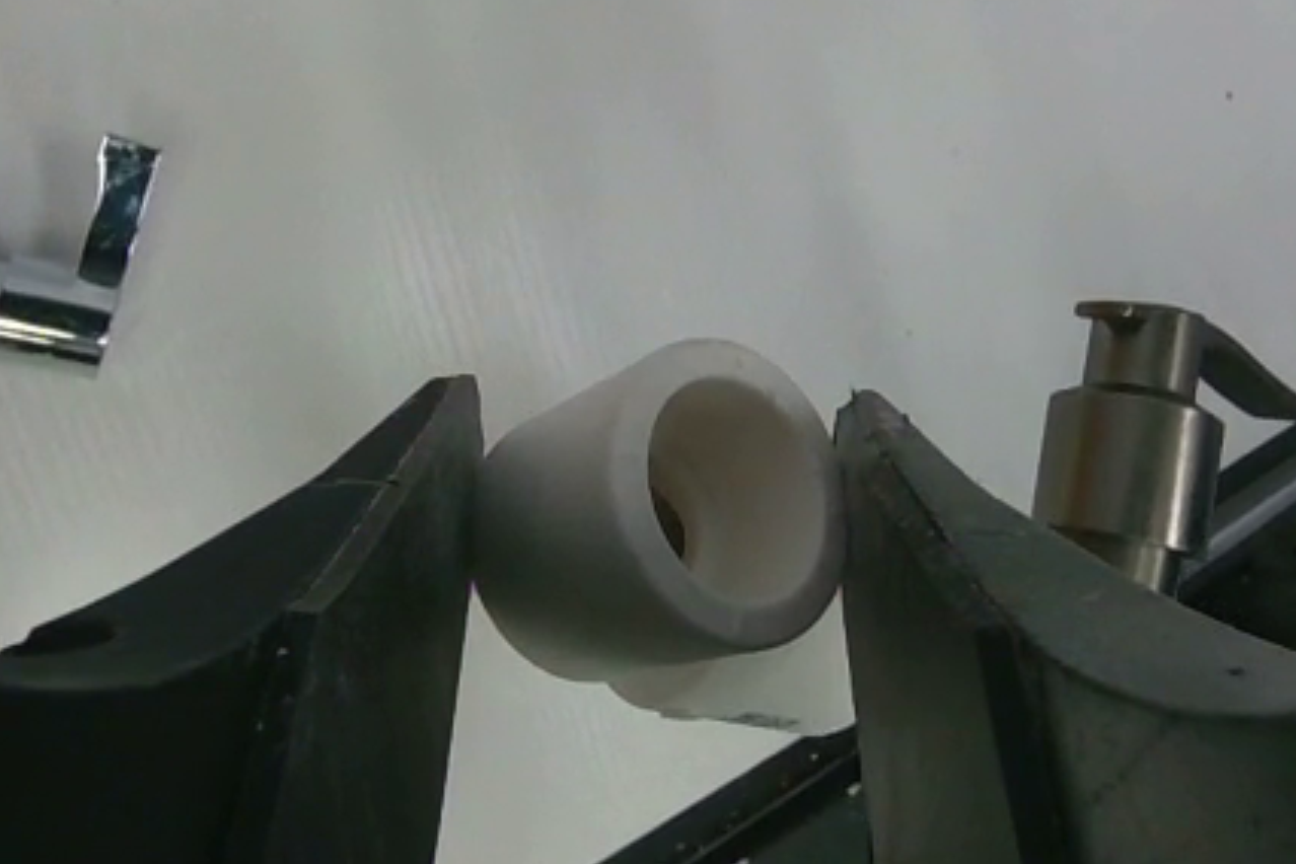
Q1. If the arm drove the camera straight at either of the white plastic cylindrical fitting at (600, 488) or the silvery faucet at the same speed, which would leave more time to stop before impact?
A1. the silvery faucet

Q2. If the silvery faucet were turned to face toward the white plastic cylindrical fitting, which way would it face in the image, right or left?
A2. right

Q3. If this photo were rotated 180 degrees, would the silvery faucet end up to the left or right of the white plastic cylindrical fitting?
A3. right

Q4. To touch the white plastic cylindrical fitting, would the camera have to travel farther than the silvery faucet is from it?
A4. no

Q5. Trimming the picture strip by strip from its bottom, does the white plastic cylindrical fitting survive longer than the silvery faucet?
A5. no

